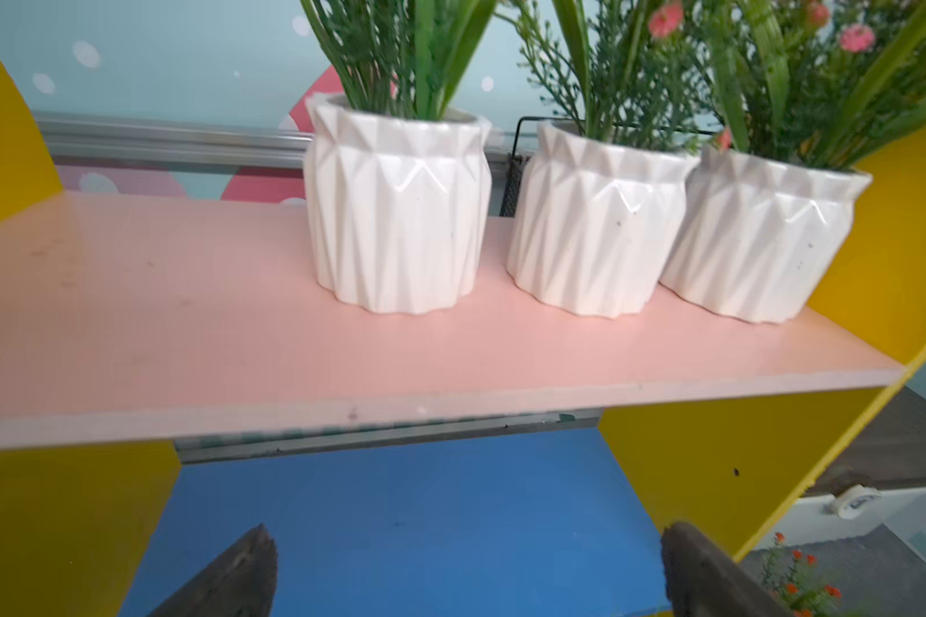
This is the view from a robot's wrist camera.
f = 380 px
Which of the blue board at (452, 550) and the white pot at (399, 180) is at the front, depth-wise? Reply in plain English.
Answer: Between the blue board at (452, 550) and the white pot at (399, 180), the one that comes first in depth is the white pot.
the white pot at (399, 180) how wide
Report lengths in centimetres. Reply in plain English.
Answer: The real-world width of the white pot at (399, 180) is close to 8.6 centimetres.
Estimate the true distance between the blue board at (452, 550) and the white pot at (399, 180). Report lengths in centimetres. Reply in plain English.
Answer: A straight line from the blue board at (452, 550) to the white pot at (399, 180) would be 32.6 centimetres long.
